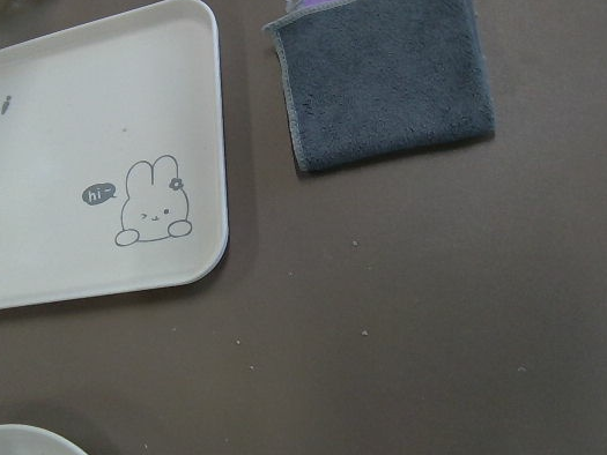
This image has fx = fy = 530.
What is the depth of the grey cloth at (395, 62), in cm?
33.0
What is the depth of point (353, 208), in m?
0.337
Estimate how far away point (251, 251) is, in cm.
35.1
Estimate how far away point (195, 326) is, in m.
0.350
